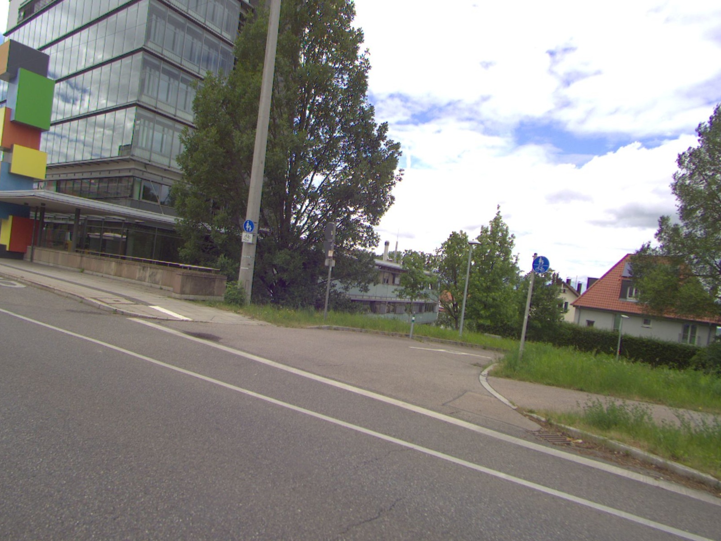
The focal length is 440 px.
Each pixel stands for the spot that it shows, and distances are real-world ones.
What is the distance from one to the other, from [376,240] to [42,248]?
64.6ft

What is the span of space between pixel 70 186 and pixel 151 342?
3086 cm

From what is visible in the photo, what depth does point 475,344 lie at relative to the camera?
1838 centimetres

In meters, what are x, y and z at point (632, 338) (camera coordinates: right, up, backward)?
(26.23, -6.34, -44.07)

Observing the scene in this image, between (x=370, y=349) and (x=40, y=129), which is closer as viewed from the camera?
(x=370, y=349)

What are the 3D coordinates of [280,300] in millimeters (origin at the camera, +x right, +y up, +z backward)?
(-3272, -1156, -18021)

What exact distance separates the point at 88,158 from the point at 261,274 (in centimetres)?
2031

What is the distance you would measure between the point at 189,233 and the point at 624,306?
44496mm

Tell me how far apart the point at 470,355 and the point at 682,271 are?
25.1 metres

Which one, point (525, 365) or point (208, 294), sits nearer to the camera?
point (525, 365)

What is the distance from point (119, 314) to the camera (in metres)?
10.9

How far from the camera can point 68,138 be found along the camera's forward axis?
31713 mm

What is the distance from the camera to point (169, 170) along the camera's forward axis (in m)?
28.4

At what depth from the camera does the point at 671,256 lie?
106ft

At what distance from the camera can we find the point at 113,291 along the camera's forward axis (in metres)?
14.7

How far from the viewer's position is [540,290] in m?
33.9

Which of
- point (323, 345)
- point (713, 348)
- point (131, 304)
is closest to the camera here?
point (323, 345)

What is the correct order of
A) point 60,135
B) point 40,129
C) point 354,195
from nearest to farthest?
point 354,195
point 40,129
point 60,135

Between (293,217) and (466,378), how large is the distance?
34.4 feet

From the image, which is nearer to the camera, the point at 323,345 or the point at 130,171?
the point at 323,345

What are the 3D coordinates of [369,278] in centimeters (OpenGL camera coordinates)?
(45, -39, -2282)

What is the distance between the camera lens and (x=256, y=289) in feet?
59.1

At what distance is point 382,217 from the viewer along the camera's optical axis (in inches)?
854
